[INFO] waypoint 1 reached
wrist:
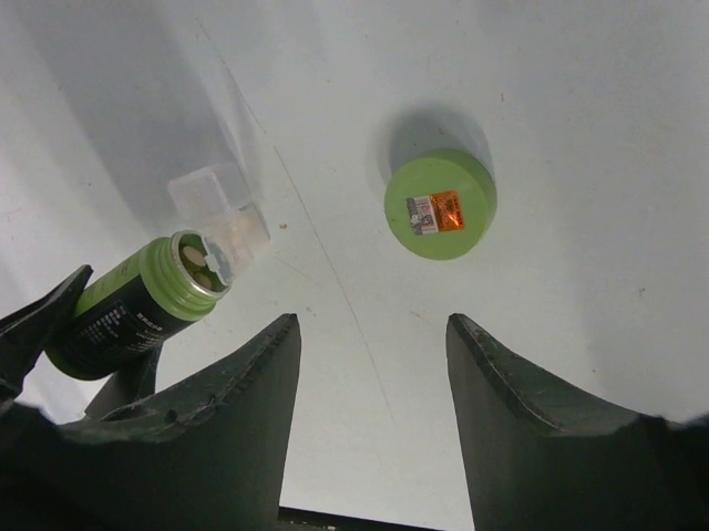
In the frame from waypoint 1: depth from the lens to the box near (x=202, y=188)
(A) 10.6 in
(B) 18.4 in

A

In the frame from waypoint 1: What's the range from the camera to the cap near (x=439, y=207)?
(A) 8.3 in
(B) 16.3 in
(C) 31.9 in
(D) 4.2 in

A

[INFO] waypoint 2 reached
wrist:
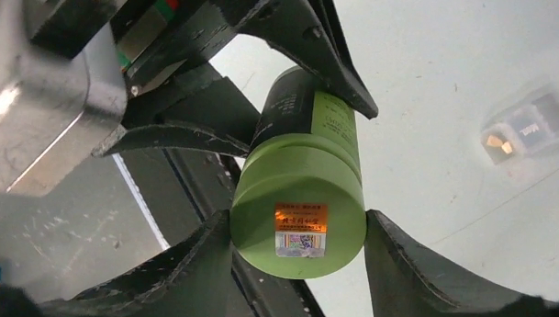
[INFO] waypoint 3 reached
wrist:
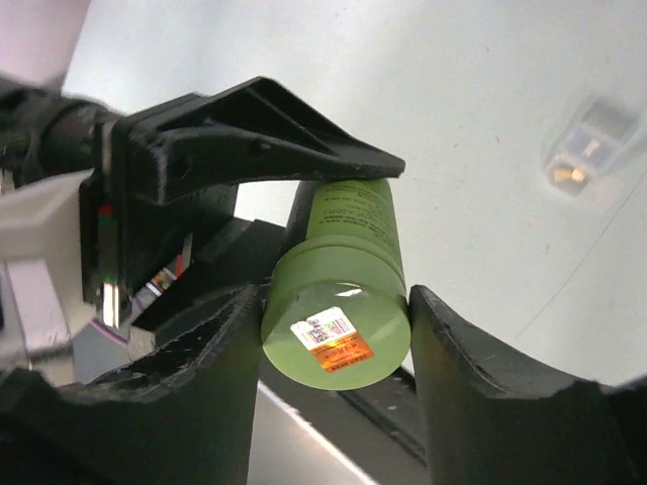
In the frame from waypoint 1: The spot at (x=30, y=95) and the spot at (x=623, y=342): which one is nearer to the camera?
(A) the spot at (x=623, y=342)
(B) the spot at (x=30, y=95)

A

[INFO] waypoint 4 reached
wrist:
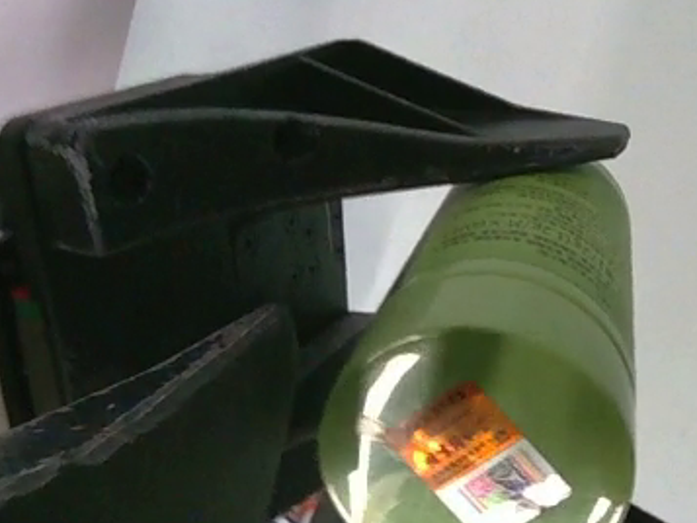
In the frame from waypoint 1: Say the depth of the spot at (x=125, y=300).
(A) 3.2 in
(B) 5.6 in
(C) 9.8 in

C

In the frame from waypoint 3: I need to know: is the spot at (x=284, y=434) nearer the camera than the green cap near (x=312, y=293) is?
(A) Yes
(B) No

B

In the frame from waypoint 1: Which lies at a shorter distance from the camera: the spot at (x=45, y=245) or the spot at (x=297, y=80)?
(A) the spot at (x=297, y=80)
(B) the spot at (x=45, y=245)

A

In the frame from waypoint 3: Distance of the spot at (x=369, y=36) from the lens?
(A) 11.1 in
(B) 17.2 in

B

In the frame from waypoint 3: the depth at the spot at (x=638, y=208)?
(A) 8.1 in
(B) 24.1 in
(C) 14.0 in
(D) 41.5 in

C

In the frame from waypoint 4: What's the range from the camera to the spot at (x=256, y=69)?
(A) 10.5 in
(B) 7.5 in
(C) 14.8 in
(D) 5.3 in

B

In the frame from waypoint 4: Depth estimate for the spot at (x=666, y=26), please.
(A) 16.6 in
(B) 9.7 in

A

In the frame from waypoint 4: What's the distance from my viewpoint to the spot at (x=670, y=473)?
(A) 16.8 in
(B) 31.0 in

A

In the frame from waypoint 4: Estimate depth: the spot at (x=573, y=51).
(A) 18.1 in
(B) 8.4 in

A

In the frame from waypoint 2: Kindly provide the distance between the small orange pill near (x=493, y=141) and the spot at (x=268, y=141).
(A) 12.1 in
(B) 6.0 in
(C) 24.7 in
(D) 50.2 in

A

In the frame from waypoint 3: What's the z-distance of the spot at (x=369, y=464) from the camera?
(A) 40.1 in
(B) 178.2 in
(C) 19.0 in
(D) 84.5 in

C

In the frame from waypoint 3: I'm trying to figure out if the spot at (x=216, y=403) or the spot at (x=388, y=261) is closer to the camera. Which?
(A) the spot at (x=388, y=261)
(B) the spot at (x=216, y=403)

B

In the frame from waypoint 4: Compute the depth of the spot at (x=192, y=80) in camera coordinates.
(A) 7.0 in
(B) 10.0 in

A

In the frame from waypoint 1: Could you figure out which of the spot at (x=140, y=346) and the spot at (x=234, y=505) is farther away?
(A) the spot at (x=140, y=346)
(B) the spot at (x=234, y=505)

A

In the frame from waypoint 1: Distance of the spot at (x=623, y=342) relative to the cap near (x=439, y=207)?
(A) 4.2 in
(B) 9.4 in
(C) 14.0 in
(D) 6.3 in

A

